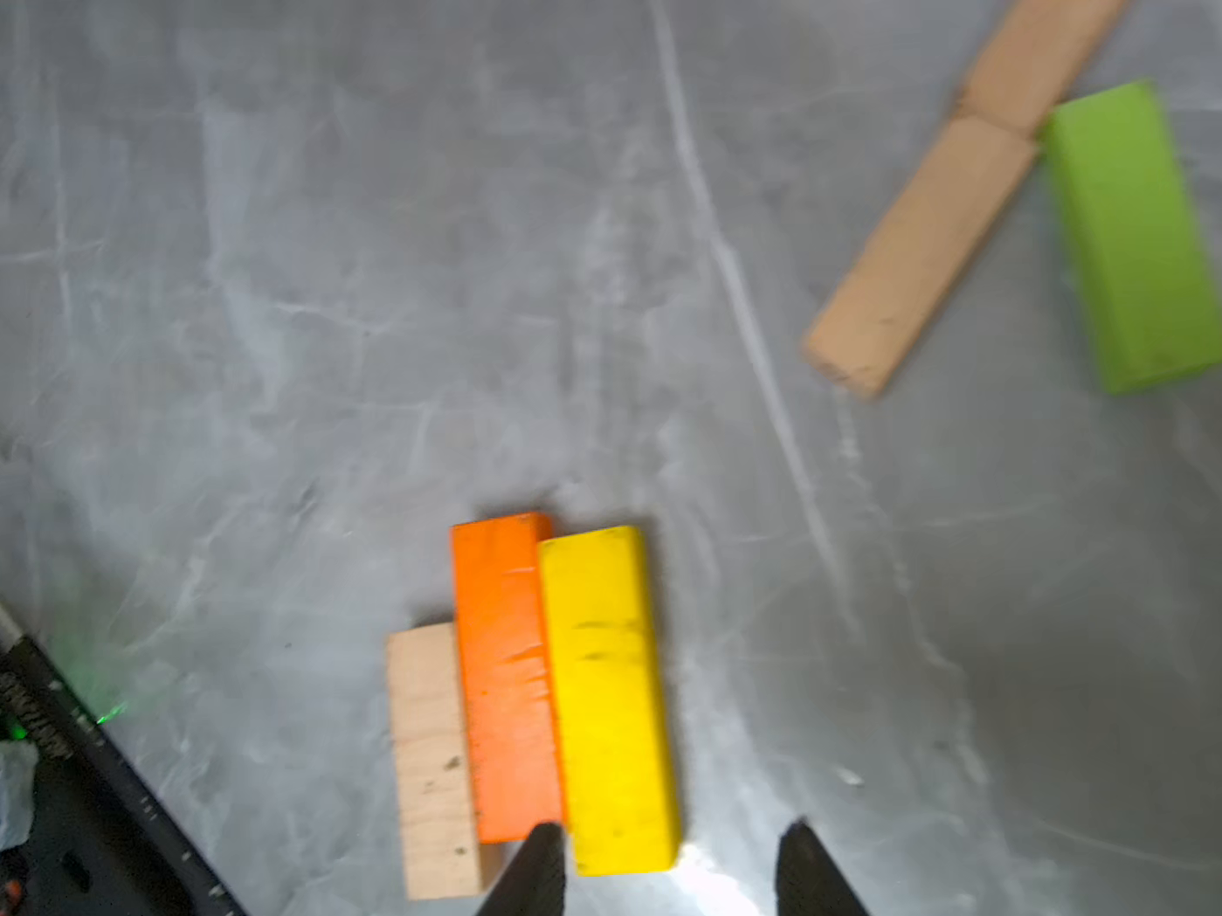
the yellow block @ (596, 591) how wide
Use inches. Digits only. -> 1.2
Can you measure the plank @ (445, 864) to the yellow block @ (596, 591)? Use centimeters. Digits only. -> 8.9
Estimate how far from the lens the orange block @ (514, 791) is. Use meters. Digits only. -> 0.173
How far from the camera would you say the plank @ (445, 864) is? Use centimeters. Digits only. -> 17.5
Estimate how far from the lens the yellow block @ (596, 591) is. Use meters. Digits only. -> 0.173
